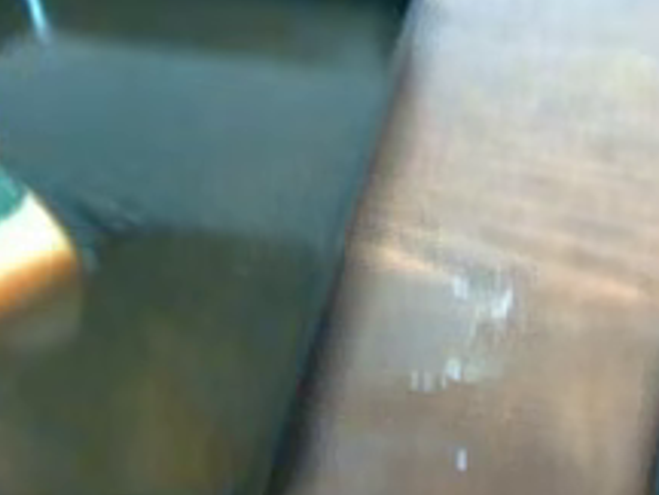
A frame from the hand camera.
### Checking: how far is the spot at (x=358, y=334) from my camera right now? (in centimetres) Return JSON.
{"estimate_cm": 27.9}

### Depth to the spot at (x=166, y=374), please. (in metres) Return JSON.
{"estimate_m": 0.272}

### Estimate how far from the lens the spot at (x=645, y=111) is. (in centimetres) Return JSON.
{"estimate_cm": 35.4}

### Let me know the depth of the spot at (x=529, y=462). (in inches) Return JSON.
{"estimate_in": 9.6}

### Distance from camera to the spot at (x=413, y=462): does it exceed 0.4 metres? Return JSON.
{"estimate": false}

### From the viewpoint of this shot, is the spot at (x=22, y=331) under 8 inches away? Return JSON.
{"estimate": false}

